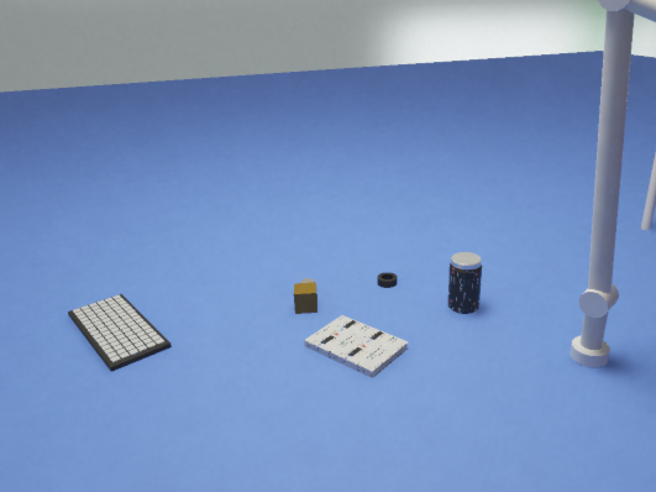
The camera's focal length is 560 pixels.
estimated depth of the book at (356,345) - 1.20 meters
the block at (305,298) depth - 1.35 meters
farther from camera (the keyboard at (117,331) vs the surface at (208,247)) - The surface at (208,247)
the surface at (329,291) observed depth - 1.46 meters
farther object (the jar at (465,282) | the surface at (612,213)) - The jar at (465,282)
